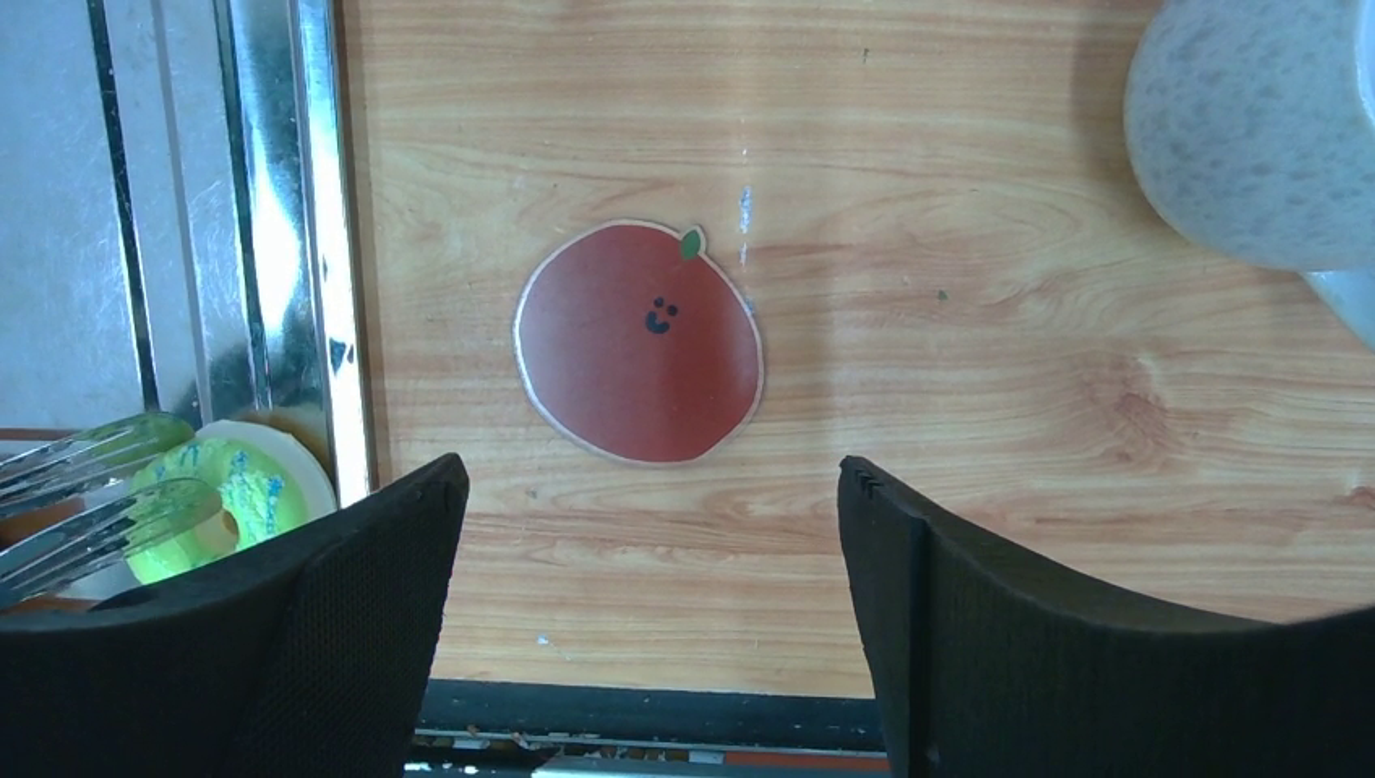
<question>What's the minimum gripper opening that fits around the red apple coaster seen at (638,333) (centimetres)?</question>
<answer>8.1</answer>
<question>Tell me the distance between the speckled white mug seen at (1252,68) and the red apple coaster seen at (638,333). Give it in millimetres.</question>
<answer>175</answer>
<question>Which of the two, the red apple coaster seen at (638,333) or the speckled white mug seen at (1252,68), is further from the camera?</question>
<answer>red apple coaster</answer>
